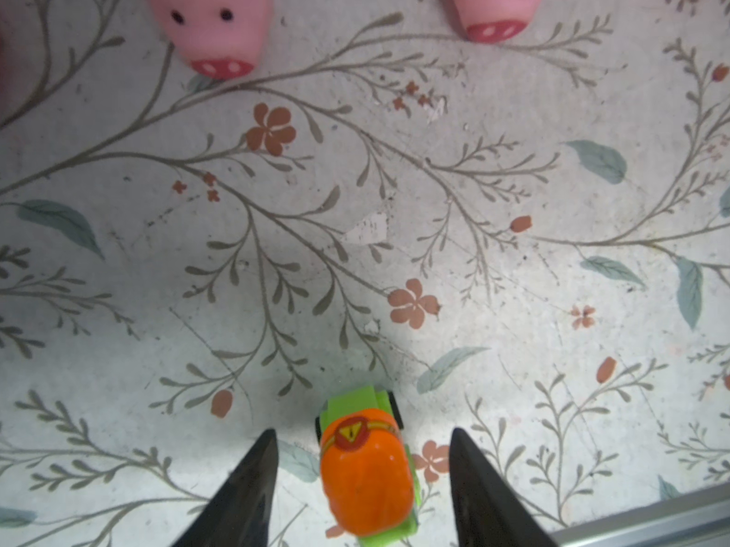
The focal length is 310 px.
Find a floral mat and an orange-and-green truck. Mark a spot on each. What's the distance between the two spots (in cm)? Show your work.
Floral mat: pixel (446, 208), depth ≈ 11.1 cm
Orange-and-green truck: pixel (367, 476), depth ≈ 8.6 cm
Offset in the image plane ≈ 7.9 cm
Depth offset = 11.1 − 8.6 = 2.5 cm
Distance = √(offset in the image plane² + depth offset²) = √(7.9² + 2.5²) = 8.3 cm
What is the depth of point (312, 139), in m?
0.102
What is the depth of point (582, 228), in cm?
11.7
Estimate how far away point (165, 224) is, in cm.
10.2
